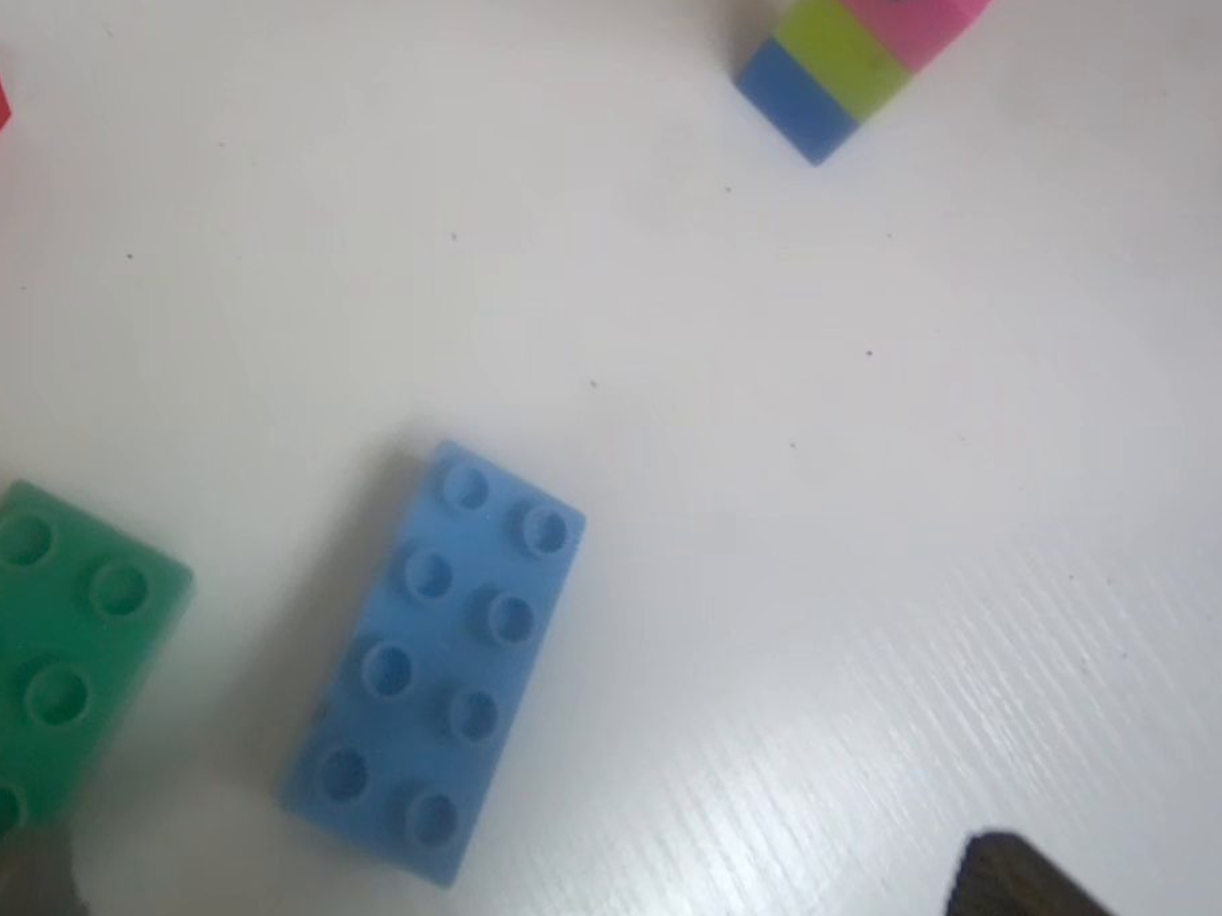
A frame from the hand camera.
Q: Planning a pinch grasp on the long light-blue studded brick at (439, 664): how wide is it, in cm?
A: 3.1
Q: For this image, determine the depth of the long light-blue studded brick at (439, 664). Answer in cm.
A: 15.3
